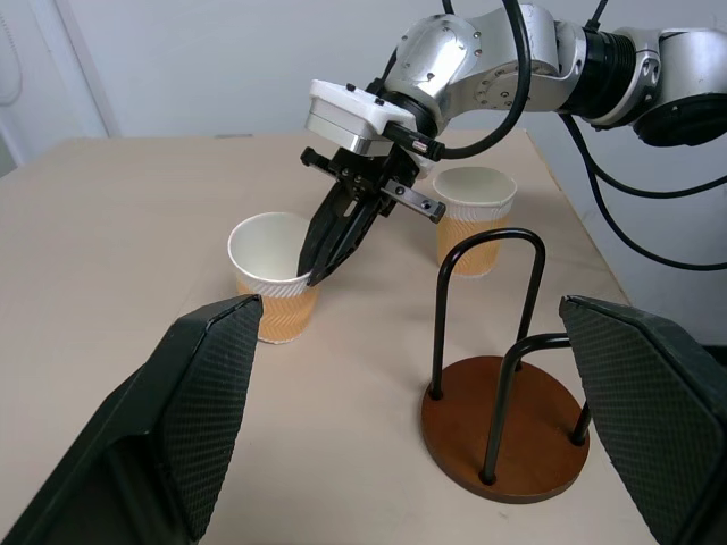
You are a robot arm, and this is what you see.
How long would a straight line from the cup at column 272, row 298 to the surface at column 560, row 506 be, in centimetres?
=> 22.7
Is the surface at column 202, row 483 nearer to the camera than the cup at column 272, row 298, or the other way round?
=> surface at column 202, row 483
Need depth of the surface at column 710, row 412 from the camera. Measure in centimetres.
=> 6.0
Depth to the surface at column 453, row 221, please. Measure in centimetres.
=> 41.4
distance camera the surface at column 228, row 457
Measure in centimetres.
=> 8.4
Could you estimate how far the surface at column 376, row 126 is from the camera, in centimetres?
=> 26.8
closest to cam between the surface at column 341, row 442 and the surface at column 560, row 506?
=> surface at column 560, row 506
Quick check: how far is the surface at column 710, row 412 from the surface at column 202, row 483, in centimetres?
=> 7.5
